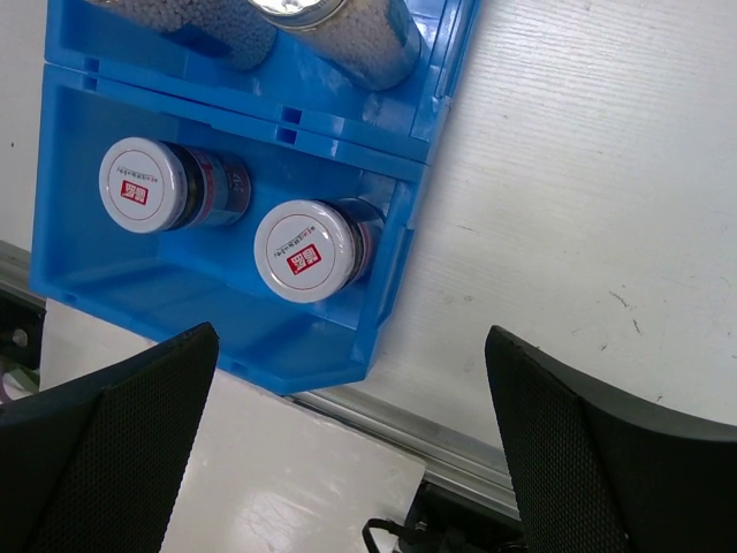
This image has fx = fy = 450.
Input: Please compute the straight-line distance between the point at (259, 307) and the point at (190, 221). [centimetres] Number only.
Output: 9.0
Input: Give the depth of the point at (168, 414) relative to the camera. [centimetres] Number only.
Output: 11.4
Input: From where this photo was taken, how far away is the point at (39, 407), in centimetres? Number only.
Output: 7.8
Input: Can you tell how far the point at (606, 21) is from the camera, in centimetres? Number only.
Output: 28.2
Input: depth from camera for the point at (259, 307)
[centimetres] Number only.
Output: 36.8
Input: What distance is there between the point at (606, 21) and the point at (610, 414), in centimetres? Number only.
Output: 30.0
